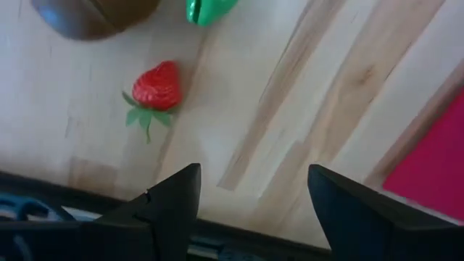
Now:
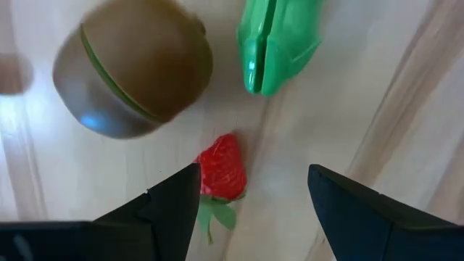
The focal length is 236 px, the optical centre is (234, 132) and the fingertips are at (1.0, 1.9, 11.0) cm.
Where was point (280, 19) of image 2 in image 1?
out of view
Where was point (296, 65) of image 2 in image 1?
[225, 4]
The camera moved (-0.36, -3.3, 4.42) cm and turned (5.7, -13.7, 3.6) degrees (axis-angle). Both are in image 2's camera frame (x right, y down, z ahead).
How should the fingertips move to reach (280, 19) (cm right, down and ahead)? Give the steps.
Match in image 1: out of view, so can't triangulate
Estimated depth ~ 9.5 cm
Right of the camera = (x - centre x) * depth / focal length = (280 - 234) * 9.5 / 236 = 1.9 cm
Down from the camera = (y - centre y) * depth / focal length = (19 - 132) * 9.5 / 236 = -4.5 cm
Offset = (right, down, depth) - fingertips = (1.9, -4.5, 9.5) - (1.0, 1.9, 11.0) = (0.9, -6.4, -1.5) cm
Would closing now pinch that exact spot? no
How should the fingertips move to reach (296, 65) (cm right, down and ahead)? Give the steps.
Match in image 1: (225, 4)
Lens distortion: small
Corrected for the turn = (225, 4) rotated by (-5.7, 13.7, -3.6) degrees = (274, 30)
Parallax in y = 30 - 65 = -35 px
Pixels from centre = 30 - 132 = -102 px
Depth = (focal length * move down - pixels from centre * move ahead) / parallax = (236 * (-3.3) - (-102) * 4.42) / (-35) = (-778.8 - (-450.84)) / (-35) = -327.96 / (-35) = 9.4 cm
Right of the camera = (x - centre x) * depth / focal length = (296 - 234) * 9.4 / 236 = 2.5 cm
Down from the camera = (y - centre y) * depth / focal length = (65 - 132) * 9.4 / 236 = -2.7 cm
Offset = (right, down, depth) - fingertips = (2.5, -2.7, 9.4) - (1.0, 1.9, 11.0) = (1.5, -4.6, -1.6) cm
Would closing now pinch that exact spot? no
